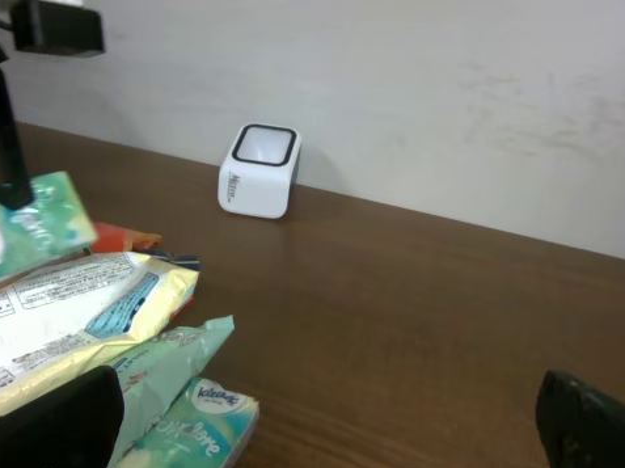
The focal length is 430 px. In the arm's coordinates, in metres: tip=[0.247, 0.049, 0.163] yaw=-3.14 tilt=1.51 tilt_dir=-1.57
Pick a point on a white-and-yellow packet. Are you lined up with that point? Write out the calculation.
White-and-yellow packet: pixel (37, 327)
Spot straight below the gripper: below the image
Gap right in the image ≈ -0.188 m
Gap up in the image ≈ 0.157 m
Image right, in the arm's axes = (cos(yaw), sin(yaw)) = (cos(-3.14), sin(-3.14)) = (-1.000, -0.002)
Image up, in the arm's axes = (-sin(yaw), cos(yaw)) = (0.002, -1.000)
Move = gap right * image right + gap up * image up = -0.188 * (-1.000, -0.002) + 0.157 * (0.002, -1.000) = (0.188, -0.157) m
New position = tip + move = (0.247, 0.049) + (0.188, -0.157) = (0.435, -0.108) m
Length of the move = sqrt(0.188^2 + (-0.157)^2) = 0.245 m
Lined up (within 0.02 m)? 0.245 >= 0.02, so no
